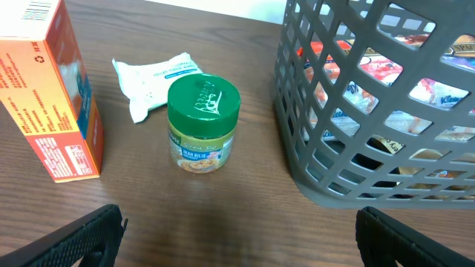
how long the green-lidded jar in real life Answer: Roughly 10.0 cm.
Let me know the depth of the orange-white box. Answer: Roughly 16.0 cm.
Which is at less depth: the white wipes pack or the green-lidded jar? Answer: The green-lidded jar.
